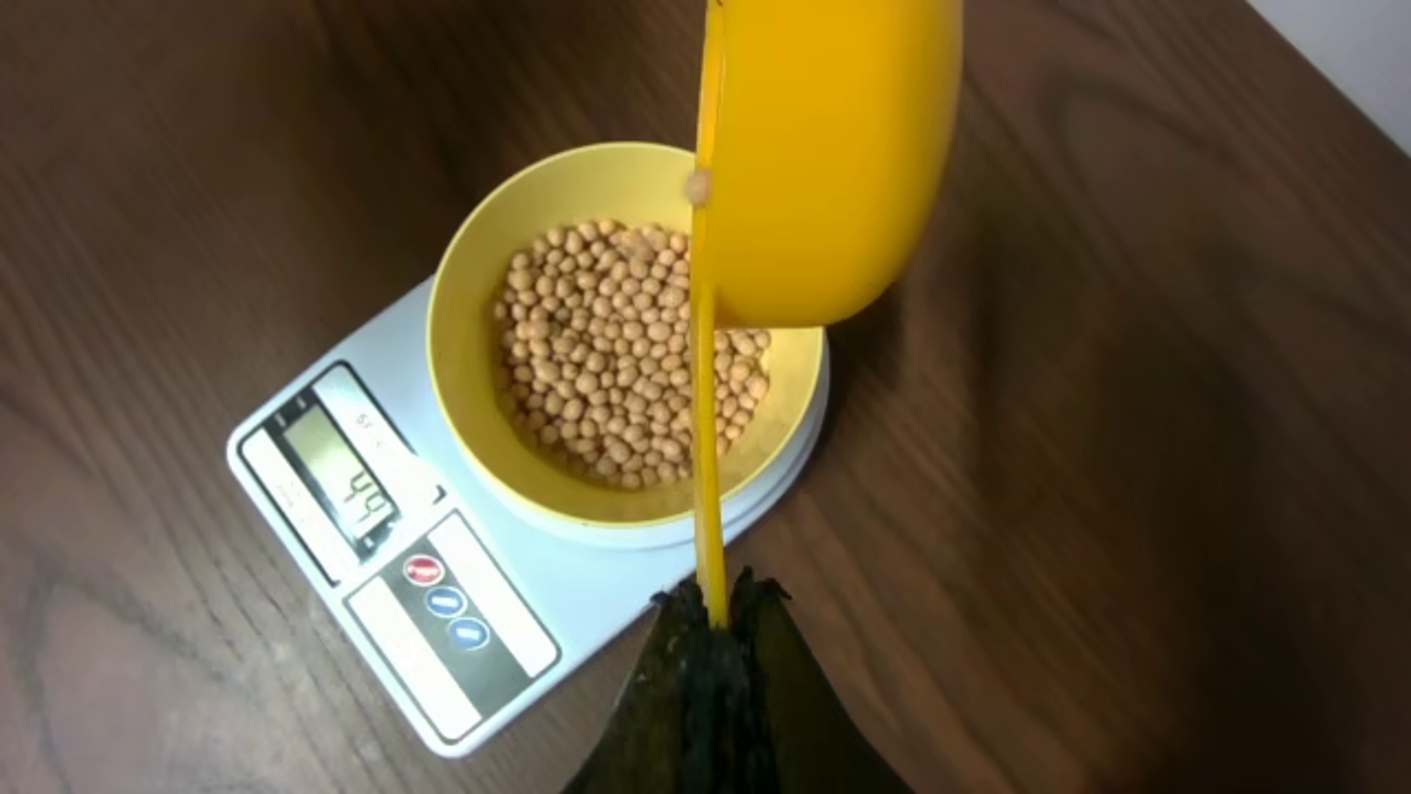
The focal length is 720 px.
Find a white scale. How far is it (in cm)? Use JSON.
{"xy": [477, 594], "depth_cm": 26.2}
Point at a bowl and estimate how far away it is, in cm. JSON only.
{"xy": [609, 179], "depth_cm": 23.6}
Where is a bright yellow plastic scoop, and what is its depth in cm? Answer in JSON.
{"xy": [830, 73], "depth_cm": 8.9}
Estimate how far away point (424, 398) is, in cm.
27.0
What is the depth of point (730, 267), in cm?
9.9
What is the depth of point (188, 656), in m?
0.275
